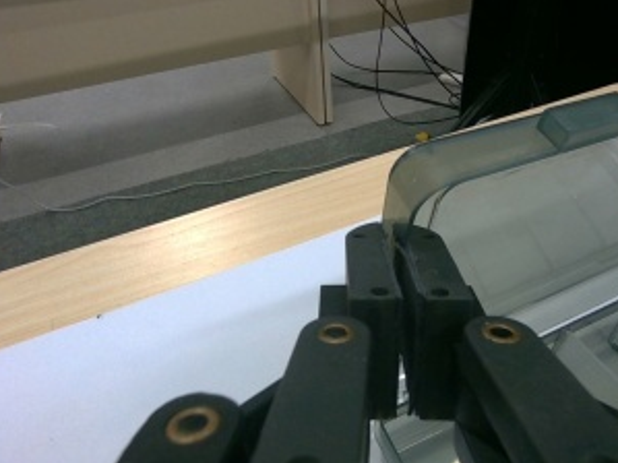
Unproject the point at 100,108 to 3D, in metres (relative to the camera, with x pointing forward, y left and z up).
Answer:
(2.039, 0.900, 0.535)

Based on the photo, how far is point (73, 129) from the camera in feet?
6.243

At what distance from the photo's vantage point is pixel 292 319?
0.878 ft

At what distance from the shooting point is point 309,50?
1634 mm

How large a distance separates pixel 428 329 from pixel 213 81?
227.1 cm

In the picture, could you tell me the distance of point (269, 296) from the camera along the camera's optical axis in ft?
0.924

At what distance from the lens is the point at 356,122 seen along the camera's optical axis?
1798mm

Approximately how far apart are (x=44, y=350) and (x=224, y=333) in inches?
3.96

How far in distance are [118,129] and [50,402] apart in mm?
1827

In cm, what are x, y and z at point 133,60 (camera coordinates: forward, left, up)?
(141.2, 52.7, 51.7)

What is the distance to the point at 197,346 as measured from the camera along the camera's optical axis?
0.260m

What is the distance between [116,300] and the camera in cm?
31.9

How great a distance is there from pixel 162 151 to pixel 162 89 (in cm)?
55.5

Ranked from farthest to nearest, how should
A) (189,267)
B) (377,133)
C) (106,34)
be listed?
(377,133) → (106,34) → (189,267)

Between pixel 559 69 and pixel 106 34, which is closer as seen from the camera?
pixel 559 69

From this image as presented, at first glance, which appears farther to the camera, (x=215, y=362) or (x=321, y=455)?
(x=215, y=362)

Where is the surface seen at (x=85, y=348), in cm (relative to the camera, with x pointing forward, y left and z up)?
(26.6, 12.5, -6.6)

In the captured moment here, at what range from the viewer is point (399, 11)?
5.131 feet

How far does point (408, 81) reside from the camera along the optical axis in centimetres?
202.2

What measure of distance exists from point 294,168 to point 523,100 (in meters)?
0.777

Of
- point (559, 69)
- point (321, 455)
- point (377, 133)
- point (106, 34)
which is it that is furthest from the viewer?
point (377, 133)

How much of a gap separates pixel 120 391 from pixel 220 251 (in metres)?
0.128

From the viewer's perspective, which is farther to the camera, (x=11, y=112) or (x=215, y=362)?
(x=11, y=112)
